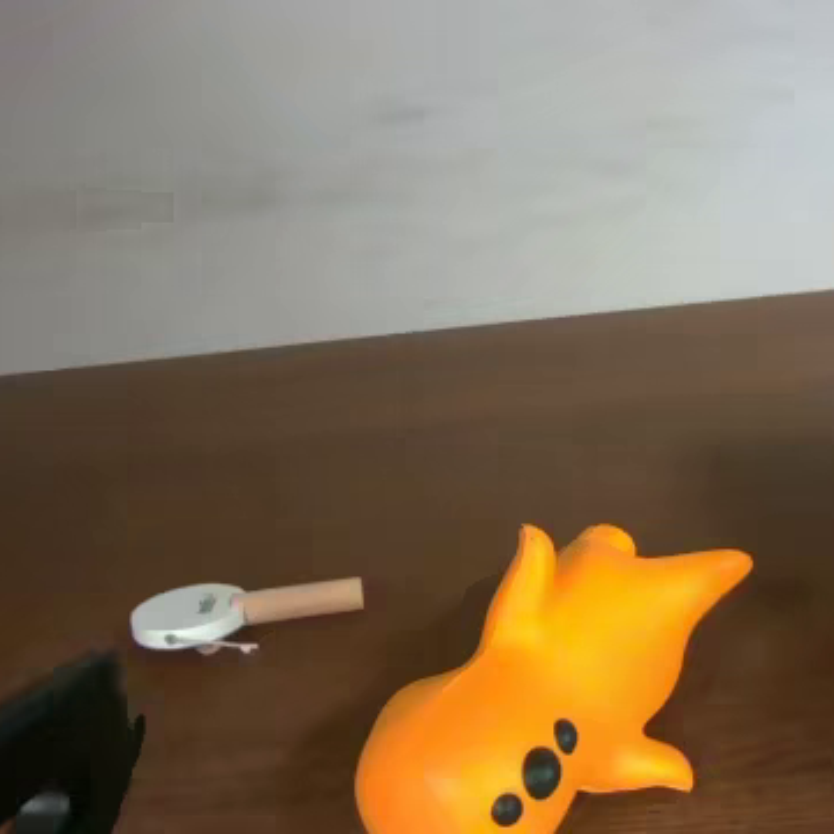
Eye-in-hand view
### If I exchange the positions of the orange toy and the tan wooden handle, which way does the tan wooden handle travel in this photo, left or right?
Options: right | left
right

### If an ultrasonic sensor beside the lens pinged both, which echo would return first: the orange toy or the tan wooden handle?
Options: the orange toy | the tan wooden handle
the orange toy

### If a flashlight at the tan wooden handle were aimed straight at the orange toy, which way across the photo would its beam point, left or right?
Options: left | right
right

